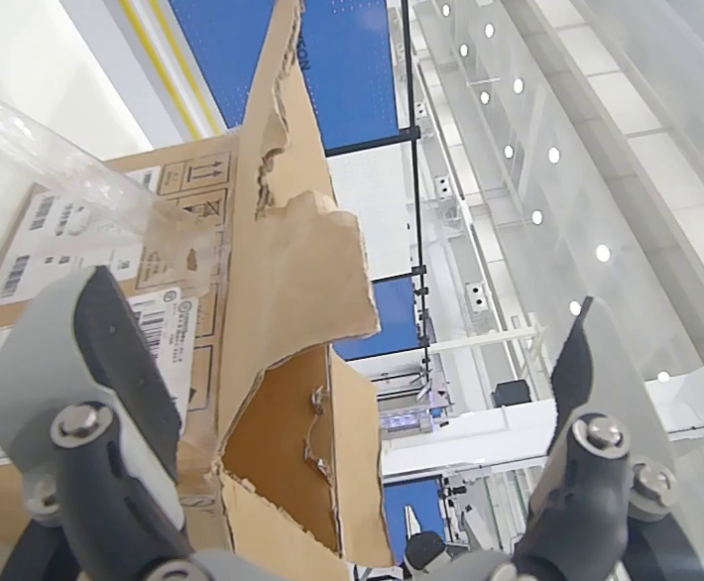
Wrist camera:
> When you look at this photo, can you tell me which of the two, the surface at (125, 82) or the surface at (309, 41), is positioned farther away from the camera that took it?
the surface at (309, 41)
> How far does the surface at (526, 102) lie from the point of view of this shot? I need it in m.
about 7.18 meters
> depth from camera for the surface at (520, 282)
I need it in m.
about 7.11 meters
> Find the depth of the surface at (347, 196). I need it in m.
about 3.14 meters
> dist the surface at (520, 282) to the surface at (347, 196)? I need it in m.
about 4.74 meters
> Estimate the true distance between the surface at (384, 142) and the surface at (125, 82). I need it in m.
about 1.46 meters
